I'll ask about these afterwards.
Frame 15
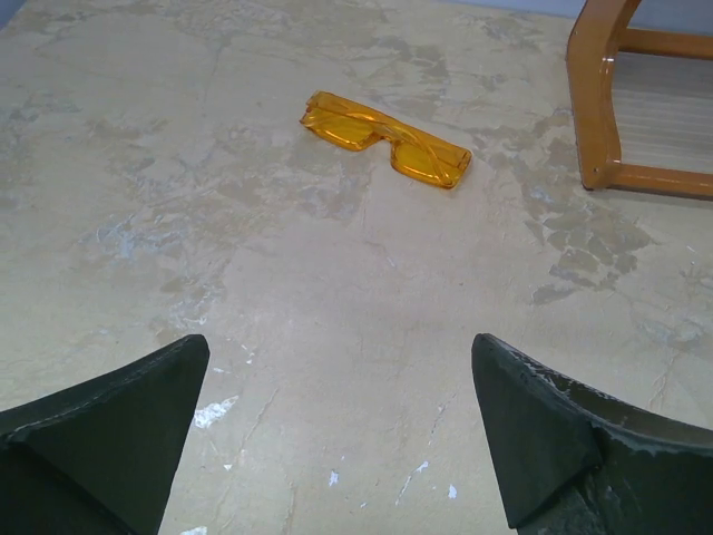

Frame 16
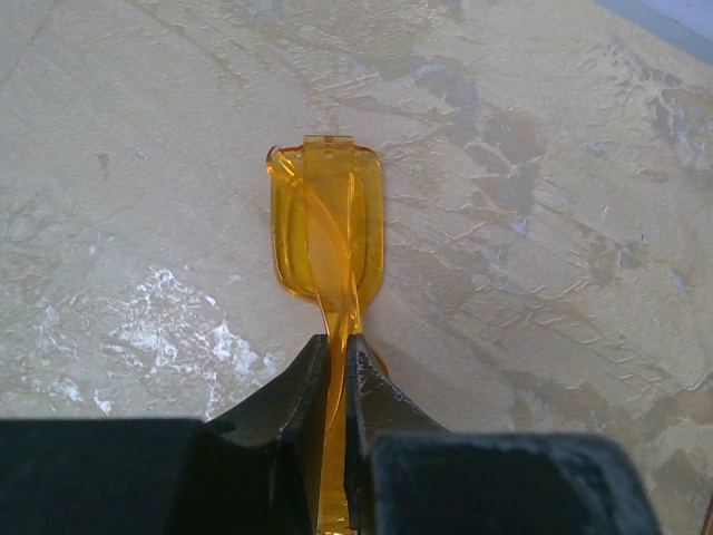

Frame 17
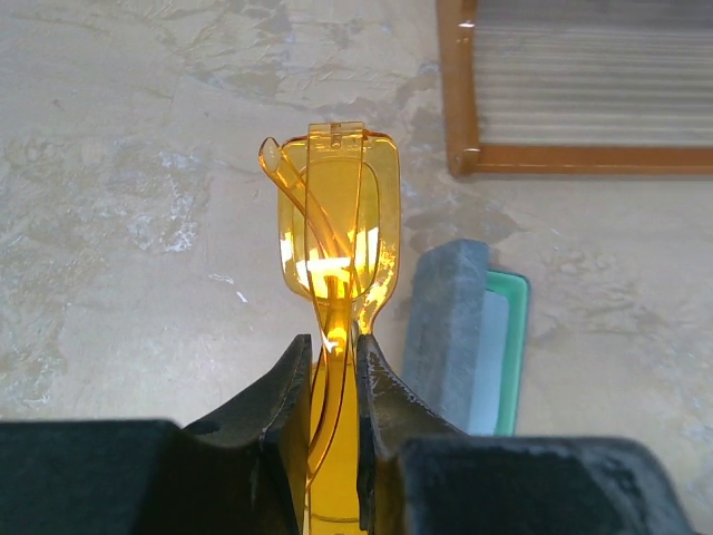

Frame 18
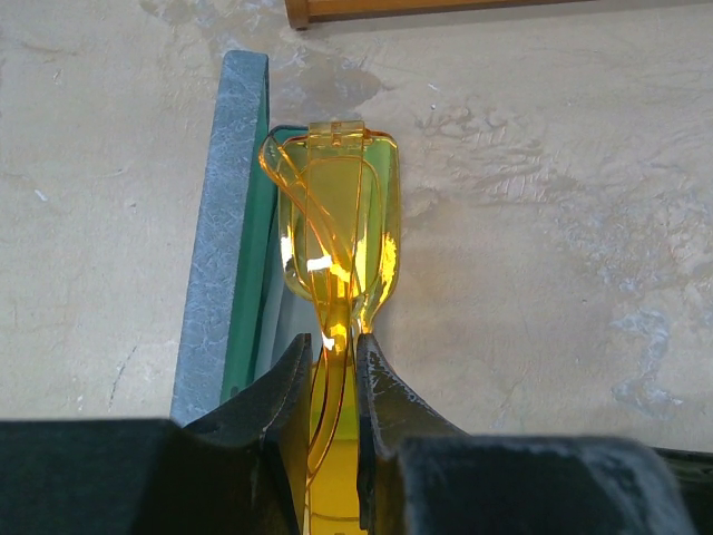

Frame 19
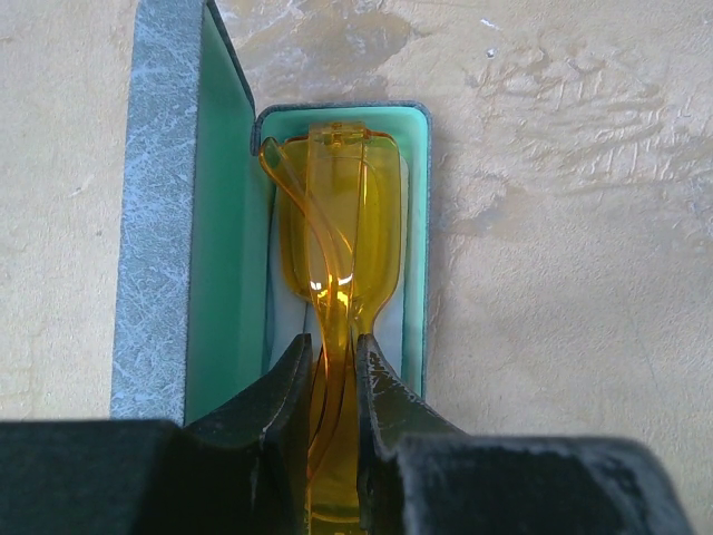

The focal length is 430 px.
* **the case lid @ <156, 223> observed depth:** 0.094 meters.
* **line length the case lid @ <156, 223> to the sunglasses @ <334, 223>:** 0.077 meters.
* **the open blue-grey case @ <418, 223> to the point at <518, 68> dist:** 0.077 meters.
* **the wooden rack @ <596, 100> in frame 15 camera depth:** 0.351 meters.
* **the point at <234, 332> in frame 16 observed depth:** 0.170 meters.
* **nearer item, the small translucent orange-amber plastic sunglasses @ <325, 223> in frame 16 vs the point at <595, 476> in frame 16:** The point at <595, 476> in frame 16.
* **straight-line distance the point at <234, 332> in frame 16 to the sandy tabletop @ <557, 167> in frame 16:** 0.157 meters.
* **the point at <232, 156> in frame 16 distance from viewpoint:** 0.181 meters.
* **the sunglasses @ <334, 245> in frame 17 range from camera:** 0.152 meters.
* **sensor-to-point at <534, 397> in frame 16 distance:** 0.177 meters.
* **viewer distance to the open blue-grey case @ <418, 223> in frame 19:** 0.163 meters.
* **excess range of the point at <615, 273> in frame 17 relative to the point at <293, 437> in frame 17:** 0.250 meters.
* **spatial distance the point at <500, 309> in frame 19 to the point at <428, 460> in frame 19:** 0.141 meters.
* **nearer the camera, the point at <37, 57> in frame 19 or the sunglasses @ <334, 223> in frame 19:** The sunglasses @ <334, 223> in frame 19.
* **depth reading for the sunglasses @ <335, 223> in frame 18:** 0.146 meters.
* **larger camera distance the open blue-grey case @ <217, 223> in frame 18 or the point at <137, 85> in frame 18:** The point at <137, 85> in frame 18.
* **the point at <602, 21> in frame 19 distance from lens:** 0.171 meters.
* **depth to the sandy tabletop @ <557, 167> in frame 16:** 0.194 meters.
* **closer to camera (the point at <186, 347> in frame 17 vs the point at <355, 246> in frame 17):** The point at <355, 246> in frame 17.
